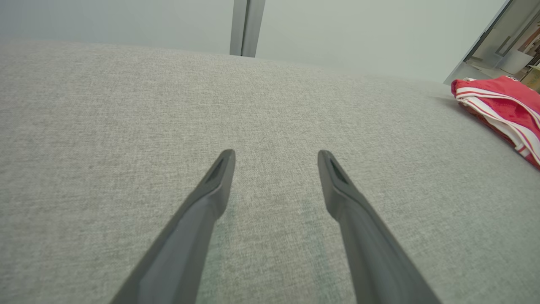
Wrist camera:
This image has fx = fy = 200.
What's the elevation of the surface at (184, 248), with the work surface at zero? It's 4.0 cm up.
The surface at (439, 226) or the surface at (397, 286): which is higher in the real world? It's the surface at (397, 286).
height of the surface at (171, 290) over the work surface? Its height is 4.0 cm.
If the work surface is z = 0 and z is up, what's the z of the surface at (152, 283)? It's 4.2 cm up.
